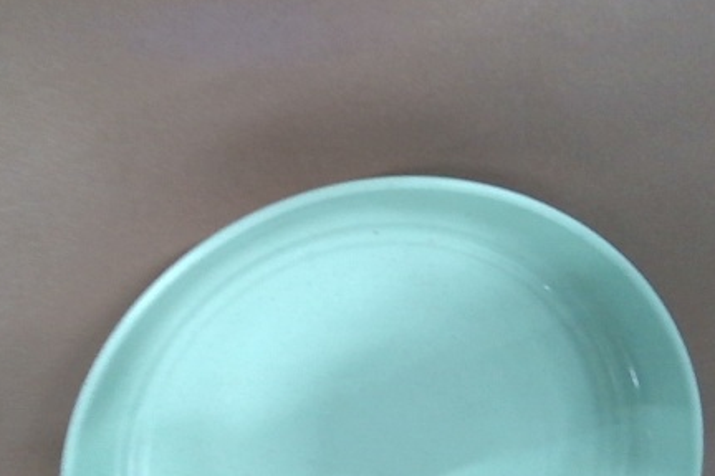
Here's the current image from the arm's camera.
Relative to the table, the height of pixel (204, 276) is 1.7cm.
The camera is 19.5cm above the table.
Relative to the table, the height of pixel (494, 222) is 1.7cm.
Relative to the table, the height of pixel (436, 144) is 0.0cm.
